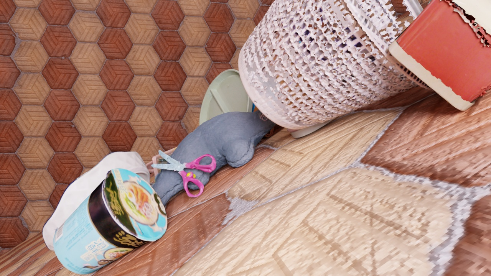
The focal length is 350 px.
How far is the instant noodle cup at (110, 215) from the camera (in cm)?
47.5
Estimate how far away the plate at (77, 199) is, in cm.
60.2
